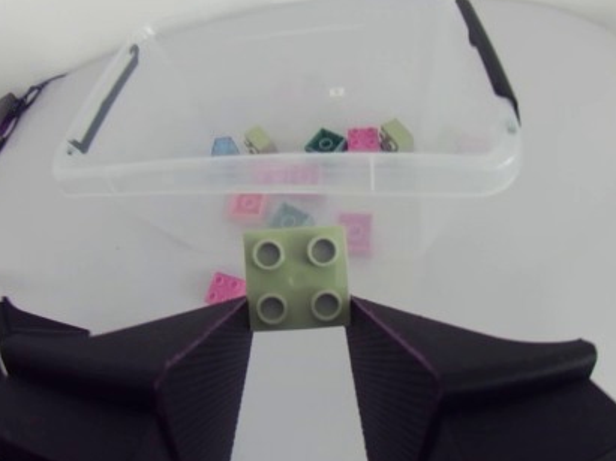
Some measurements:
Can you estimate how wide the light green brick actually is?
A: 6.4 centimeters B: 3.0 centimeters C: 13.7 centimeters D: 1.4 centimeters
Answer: B
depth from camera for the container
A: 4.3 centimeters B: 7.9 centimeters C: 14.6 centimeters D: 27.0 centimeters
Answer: C
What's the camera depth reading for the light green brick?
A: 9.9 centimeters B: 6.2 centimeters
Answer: A
